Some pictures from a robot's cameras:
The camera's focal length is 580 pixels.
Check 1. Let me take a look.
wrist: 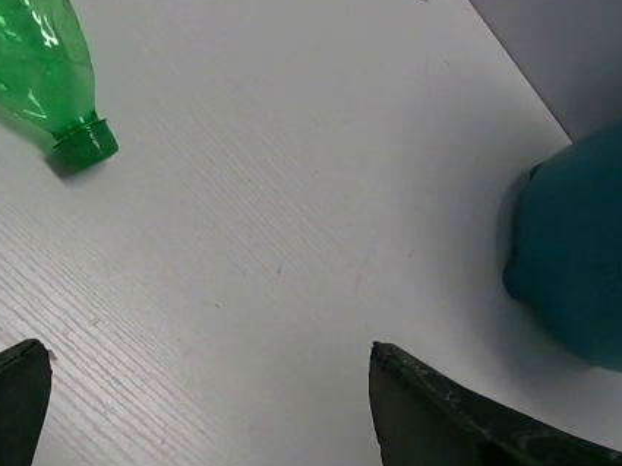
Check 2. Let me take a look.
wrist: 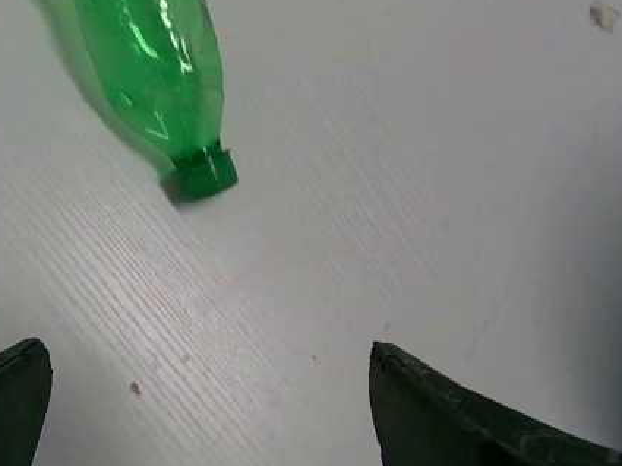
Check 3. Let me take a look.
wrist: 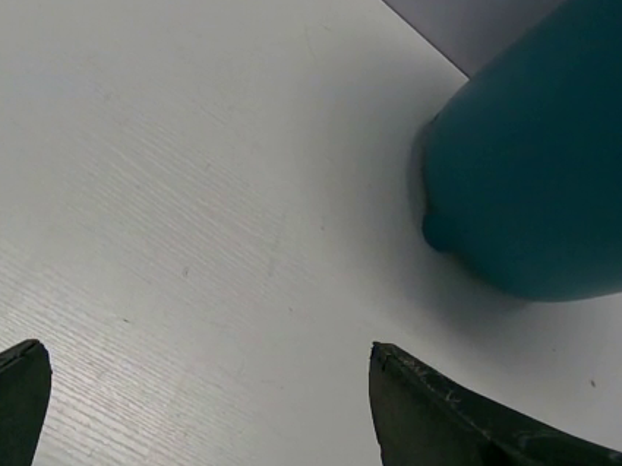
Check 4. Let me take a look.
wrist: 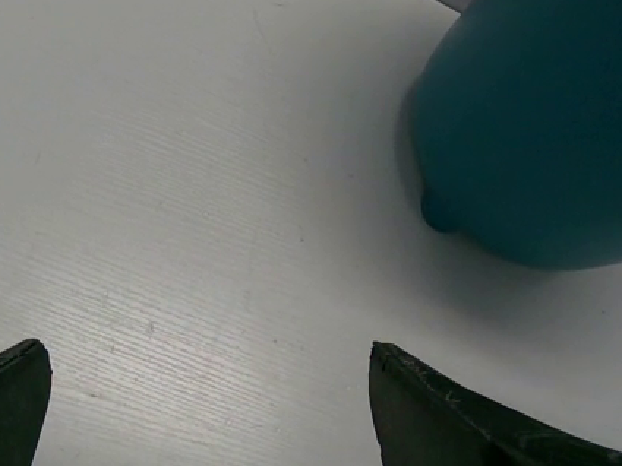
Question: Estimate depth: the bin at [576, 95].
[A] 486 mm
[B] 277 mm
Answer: [B] 277 mm

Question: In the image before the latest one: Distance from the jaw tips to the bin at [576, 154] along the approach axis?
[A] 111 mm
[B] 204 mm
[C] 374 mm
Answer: [B] 204 mm

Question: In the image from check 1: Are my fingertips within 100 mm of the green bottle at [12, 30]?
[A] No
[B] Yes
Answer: [A] No

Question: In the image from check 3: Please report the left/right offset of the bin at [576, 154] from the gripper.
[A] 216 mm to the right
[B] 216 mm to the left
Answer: [A] 216 mm to the right

